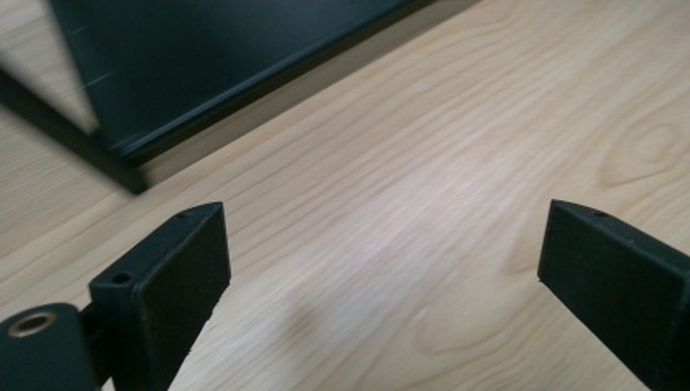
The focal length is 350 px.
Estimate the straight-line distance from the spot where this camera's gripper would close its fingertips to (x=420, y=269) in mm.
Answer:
47

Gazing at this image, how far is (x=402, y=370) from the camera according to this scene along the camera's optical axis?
5.06 inches

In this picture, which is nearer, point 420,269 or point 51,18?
point 420,269

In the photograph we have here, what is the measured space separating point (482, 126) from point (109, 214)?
18.7cm

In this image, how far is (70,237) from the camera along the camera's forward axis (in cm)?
15.9

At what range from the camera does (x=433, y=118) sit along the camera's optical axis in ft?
0.609

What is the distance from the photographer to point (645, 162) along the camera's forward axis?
17.0cm

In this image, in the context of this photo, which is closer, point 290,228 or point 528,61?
point 290,228

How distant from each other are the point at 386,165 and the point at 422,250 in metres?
0.045

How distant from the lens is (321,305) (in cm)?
14.0

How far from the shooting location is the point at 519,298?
141 millimetres

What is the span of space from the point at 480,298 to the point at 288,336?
7.7cm

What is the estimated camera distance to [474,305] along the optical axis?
0.460 ft

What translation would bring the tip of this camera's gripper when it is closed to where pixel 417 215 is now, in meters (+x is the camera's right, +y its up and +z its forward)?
(0.023, -0.002, 0.046)

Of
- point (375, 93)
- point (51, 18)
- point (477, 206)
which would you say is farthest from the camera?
point (51, 18)

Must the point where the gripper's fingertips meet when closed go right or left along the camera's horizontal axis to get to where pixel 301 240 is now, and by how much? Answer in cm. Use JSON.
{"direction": "left", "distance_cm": 2.8}

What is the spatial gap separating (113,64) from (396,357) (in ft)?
0.695

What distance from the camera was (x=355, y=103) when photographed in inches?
7.52

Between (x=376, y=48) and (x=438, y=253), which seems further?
(x=376, y=48)

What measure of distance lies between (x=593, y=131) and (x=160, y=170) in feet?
0.719

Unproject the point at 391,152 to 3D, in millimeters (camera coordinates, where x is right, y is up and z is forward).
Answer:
(23, 22, 176)

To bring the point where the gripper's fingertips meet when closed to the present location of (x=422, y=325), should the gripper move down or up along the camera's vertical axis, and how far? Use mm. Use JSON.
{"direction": "down", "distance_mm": 43}

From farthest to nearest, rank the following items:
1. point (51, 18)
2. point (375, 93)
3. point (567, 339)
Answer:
1. point (51, 18)
2. point (375, 93)
3. point (567, 339)

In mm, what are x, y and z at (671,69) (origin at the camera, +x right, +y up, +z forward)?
(183, 71, 197)

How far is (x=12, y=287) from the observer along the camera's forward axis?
0.148 metres

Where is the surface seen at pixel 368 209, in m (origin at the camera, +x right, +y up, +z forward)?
(0.011, -0.006, 0.162)

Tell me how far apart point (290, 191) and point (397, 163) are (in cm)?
5.4
